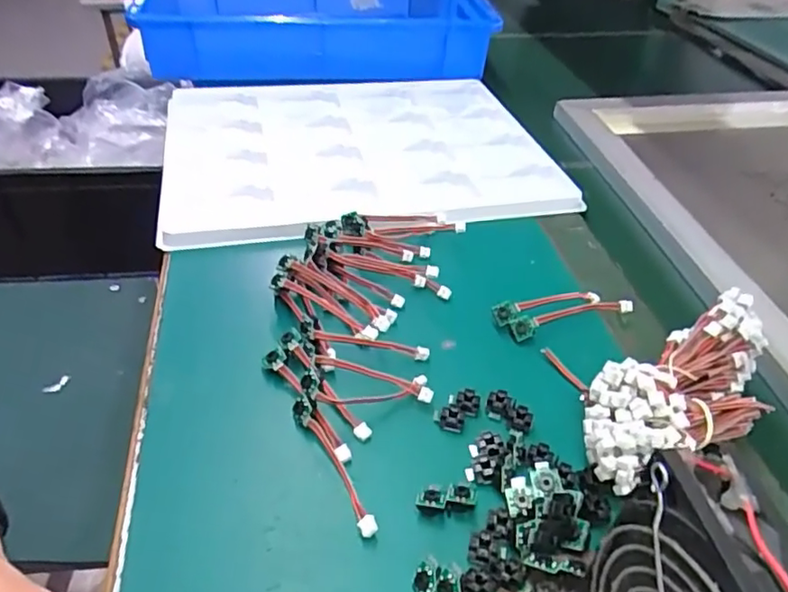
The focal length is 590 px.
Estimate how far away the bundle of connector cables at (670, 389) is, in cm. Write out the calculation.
Edges: (585, 452), (767, 343)
Physical span ~ 12.3 cm
Span in pixels = sqrt((767 - 585)**2 + (452 - 343)**2) = 212 px
Depth = focal length * physical span / span in pixels = 590 * 12.3 / 212 = 34.2 cm
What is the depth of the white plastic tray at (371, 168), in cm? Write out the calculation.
Edges: (158, 219), (582, 192)
Physical span ~ 43.1 cm
Span in pixels = sqrt((582 - 158)**2 + (219 - 192)**2) = 425 px
Depth = focal length * physical span / span in pixels = 590 * 43.1 / 425 = 59.8 cm
